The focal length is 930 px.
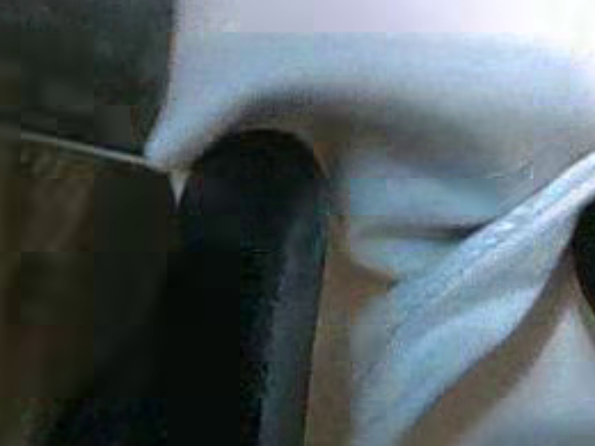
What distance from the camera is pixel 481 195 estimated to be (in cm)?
9.2

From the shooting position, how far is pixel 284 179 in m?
0.081

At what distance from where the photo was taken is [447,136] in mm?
89

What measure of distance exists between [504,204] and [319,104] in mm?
21

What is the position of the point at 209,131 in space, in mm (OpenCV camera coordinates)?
(-8, -9, 91)

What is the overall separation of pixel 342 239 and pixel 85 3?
0.554 feet

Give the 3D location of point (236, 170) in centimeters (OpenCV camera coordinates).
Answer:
(-0.5, -0.5, 8.2)

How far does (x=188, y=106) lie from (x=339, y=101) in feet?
0.050

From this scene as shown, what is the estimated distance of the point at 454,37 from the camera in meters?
0.089

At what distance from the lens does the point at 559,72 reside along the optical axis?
0.292 feet

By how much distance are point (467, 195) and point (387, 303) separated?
0.046 feet

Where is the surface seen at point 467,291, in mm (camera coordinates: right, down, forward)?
(17, 7, 91)

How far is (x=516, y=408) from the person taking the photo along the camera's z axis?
0.100 m

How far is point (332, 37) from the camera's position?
0.297 feet

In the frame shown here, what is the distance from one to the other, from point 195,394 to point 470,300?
0.037 metres

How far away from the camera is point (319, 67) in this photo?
9.0cm

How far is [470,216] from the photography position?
3.64 inches
